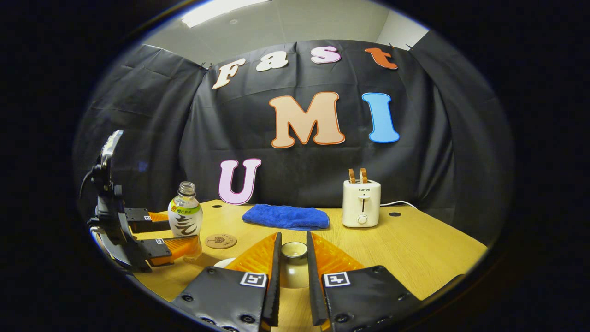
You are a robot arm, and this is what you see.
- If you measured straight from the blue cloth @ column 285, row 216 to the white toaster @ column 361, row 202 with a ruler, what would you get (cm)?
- 27.5 centimeters
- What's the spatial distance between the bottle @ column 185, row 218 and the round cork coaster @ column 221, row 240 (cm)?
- 22.7 centimeters
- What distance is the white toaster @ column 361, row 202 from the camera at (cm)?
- 40.9 centimeters
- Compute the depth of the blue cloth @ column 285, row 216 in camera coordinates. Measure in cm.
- 52.2 centimeters
